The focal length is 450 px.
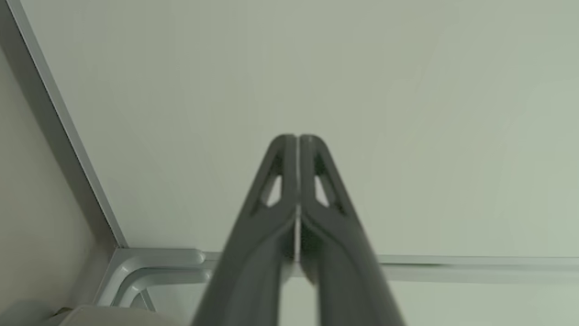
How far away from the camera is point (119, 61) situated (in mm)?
636

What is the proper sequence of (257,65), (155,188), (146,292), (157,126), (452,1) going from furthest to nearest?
(146,292) → (155,188) → (157,126) → (257,65) → (452,1)

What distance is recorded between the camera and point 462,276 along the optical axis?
0.902 meters

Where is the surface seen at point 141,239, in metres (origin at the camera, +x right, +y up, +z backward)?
(-0.295, -0.151, -0.911)

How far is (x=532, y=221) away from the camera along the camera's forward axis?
30.91 inches

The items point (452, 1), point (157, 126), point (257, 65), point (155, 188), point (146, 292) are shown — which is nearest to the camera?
point (452, 1)

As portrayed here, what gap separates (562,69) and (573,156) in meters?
0.163

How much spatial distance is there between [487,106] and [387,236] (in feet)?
1.055

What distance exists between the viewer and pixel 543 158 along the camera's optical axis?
682 mm

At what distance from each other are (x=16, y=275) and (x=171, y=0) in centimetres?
51.1

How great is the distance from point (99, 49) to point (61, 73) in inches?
3.33

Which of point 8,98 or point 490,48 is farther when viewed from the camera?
point 8,98

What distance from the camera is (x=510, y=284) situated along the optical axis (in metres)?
0.901

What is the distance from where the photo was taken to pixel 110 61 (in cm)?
63.6

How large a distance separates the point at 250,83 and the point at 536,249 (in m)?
0.609

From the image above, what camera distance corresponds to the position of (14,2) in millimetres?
586

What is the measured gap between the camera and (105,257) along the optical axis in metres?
0.998

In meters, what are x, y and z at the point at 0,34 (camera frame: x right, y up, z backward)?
(-0.442, 0.197, -0.657)

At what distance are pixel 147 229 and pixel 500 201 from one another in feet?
2.125

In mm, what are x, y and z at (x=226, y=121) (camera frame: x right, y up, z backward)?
(-97, 66, -694)

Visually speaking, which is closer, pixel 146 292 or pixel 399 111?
pixel 399 111

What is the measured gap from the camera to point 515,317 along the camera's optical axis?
97.4 cm

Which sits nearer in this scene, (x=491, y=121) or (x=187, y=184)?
(x=491, y=121)
